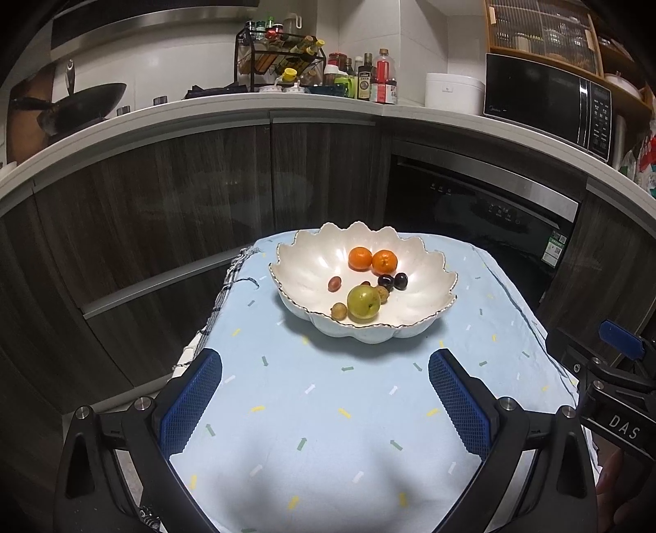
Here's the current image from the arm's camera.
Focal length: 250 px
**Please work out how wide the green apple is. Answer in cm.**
4.6

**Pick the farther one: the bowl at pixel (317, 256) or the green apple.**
bowl

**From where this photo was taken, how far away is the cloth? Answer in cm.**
22.3

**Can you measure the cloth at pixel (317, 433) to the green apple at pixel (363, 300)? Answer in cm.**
18.2

